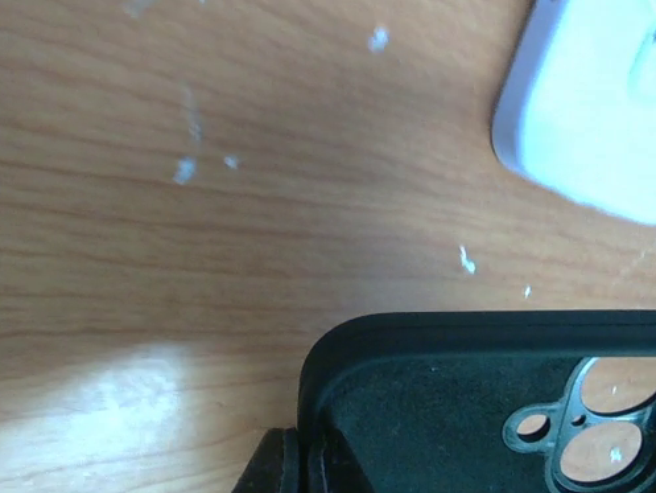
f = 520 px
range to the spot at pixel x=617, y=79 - 14.5 centimeters
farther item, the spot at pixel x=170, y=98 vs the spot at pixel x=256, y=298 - The spot at pixel x=256, y=298
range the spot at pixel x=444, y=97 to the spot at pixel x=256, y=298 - 7.0 centimeters
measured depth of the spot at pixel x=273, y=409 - 12.9 centimeters
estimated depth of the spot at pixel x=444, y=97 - 13.5 centimeters
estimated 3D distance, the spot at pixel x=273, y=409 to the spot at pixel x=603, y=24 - 12.9 centimeters
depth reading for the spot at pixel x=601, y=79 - 14.2 centimeters
